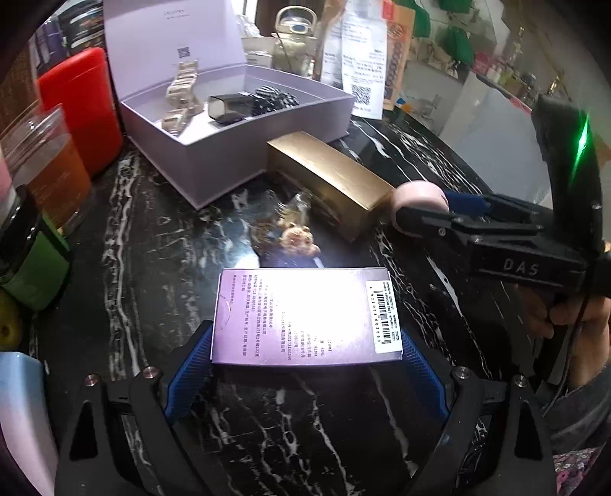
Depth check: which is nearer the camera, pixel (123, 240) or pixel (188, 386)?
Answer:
Pixel (188, 386), by the look of it.
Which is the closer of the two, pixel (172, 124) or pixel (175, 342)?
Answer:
Pixel (175, 342) is closest.
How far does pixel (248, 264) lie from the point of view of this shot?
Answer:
About 153 mm.
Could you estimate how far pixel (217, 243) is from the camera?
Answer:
Looks like 158 mm.
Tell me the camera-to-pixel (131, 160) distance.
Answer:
The depth is 201 mm.
